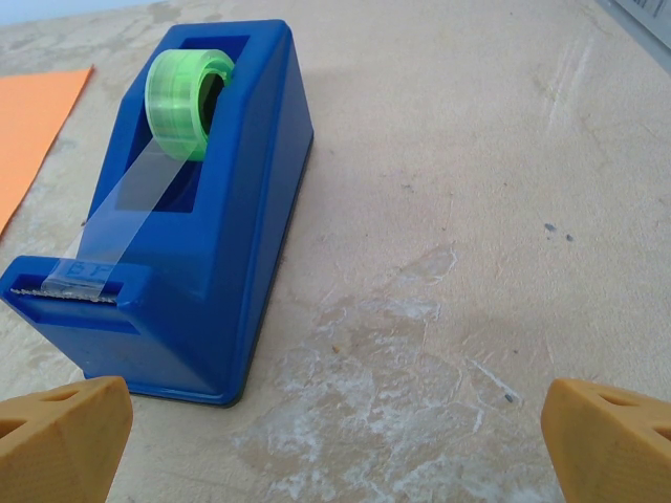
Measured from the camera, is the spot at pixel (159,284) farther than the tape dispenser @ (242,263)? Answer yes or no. no
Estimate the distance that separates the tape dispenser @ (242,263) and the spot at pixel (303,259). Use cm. 4.2
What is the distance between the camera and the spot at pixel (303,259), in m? 0.186
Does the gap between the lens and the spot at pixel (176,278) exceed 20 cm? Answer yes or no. no
